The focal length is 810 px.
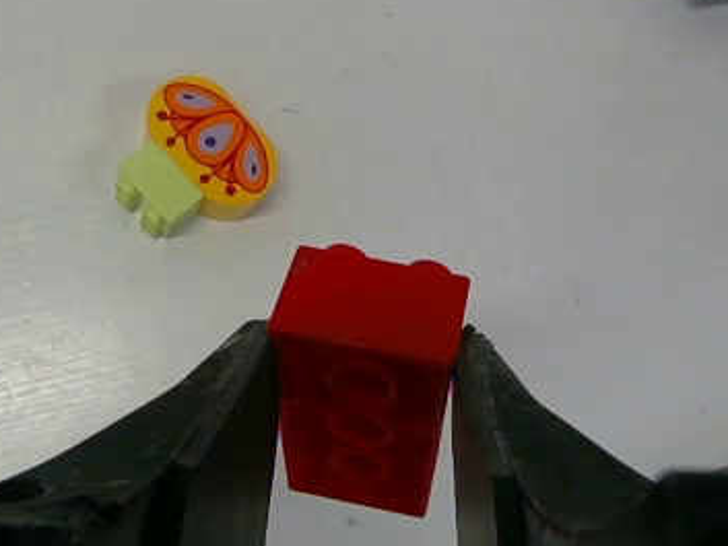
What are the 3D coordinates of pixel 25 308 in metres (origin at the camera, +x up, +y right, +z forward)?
(-0.015, -0.141, 0.345)

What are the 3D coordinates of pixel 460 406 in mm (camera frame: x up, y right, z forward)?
(-20, 15, 120)

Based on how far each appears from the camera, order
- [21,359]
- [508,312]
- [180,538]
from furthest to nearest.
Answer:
1. [508,312]
2. [21,359]
3. [180,538]

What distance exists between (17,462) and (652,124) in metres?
0.366

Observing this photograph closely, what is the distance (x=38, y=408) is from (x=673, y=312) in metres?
0.321

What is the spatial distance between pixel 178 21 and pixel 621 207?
25.0 cm

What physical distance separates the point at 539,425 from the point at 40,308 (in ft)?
0.969

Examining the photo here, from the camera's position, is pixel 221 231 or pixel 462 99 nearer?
pixel 221 231

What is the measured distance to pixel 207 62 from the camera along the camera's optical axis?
0.384 meters

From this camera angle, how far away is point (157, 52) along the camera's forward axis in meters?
0.378

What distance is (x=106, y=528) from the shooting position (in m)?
0.061

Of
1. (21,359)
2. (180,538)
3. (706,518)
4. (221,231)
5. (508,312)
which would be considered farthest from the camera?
(508,312)

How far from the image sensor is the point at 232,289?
37.1 centimetres

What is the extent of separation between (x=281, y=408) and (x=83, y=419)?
0.217 metres

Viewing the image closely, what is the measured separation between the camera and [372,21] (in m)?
0.413

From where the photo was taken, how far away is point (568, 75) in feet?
1.452

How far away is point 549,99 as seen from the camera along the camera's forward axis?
436mm

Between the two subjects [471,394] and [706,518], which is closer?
[706,518]

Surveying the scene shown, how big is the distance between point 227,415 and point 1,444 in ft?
0.894

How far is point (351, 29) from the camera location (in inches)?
16.09

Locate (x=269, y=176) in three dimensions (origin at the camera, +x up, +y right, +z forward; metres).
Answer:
(0.042, -0.041, 0.352)

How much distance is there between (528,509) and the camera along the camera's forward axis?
0.069 m

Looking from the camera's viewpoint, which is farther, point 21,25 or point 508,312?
point 508,312
